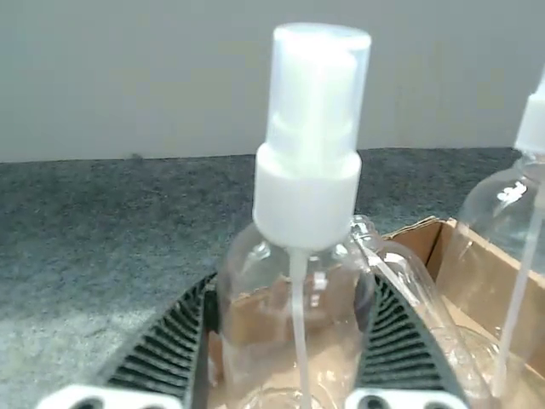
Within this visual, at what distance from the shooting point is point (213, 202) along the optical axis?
0.282m

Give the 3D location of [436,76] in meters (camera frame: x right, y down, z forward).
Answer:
(0.132, -0.110, 0.331)

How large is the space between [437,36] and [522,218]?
23.7 cm

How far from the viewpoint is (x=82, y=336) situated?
18.6 centimetres

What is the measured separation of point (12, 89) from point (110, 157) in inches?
3.30

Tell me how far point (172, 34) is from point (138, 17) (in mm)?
25

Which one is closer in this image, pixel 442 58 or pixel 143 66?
pixel 143 66

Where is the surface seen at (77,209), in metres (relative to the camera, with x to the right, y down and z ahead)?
(-0.144, 0.003, 0.270)

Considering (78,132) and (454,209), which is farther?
(78,132)

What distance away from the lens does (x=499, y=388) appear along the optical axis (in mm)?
162

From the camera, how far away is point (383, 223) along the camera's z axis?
0.878 ft

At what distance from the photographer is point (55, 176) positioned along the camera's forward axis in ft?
0.999

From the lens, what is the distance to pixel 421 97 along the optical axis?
13.36 inches

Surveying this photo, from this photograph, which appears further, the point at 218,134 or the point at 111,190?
the point at 218,134

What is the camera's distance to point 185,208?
10.83 inches

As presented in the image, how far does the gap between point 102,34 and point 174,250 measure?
16.9cm

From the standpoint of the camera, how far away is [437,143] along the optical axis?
367mm

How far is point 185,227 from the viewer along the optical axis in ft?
0.844

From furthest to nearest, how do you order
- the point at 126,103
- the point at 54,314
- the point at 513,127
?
the point at 513,127 > the point at 126,103 > the point at 54,314

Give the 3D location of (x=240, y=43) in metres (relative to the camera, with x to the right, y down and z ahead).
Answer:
(-0.032, -0.123, 0.295)

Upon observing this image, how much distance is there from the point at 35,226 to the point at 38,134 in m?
0.098

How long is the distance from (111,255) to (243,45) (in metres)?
0.180

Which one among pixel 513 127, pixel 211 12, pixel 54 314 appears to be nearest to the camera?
pixel 54 314
